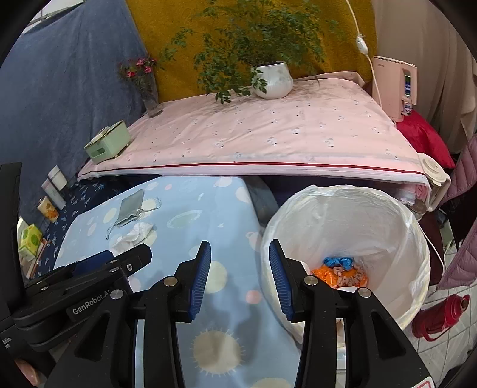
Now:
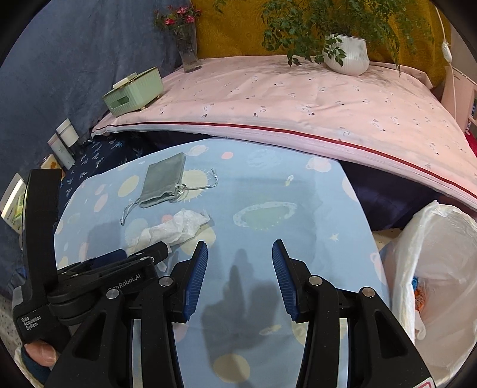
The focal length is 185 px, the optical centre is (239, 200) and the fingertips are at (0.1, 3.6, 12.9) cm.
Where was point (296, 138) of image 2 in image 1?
[207, 167]
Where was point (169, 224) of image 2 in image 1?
[132, 232]
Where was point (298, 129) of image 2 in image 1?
[208, 161]
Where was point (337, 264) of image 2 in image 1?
[220, 242]
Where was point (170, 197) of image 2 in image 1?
[134, 218]
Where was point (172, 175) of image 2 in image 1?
[135, 204]
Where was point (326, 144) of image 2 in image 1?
[226, 167]
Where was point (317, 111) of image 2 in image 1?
[226, 143]
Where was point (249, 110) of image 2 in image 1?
[180, 153]
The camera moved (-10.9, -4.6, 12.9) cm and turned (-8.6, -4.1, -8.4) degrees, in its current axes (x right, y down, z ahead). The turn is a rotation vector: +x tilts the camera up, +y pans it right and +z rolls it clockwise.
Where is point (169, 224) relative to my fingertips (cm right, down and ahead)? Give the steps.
In image 1: (132, 232)
Lens distortion: large, but it has little effect on this depth
Without the rotation = (132, 232) rotated by (8.6, 4.1, 8.4) degrees = (148, 189)
Parallax in y = 189 - 224 = -35 px
Pixels from centre = 189 - 200 = -11 px
Depth = (focal length * move down - pixels from centre * move ahead) / parallax = (185 * (-4.6) - (-11) * 12.9) / (-35) = (-851 - (-141.9)) / (-35) = -709.1 / (-35) = 20.3 cm
Right of the camera ≈ -8.1 cm
Down from the camera ≈ 2.8 cm
From the fingertips = (right, down, depth) - fingertips = (-8.1, 2.8, 20.3) - (0.1, 3.6, 12.9) = (-8.2, -0.8, 7.4) cm
Would the fingertips close on that exact spot? no
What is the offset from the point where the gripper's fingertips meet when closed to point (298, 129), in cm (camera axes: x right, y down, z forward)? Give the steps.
In image 1: (208, 161)
Lens distortion: too large to triangulate
Depth by eye ≈ 24.8 cm
Right of the camera ≈ 8.6 cm
Down from the camera ≈ -10.5 cm
From the fingertips = (right, down, depth) - fingertips = (8.6, -10.5, 24.8) - (0.1, 3.6, 12.9) = (8.5, -14.1, 11.9) cm
Would the fingertips close on that exact spot? no
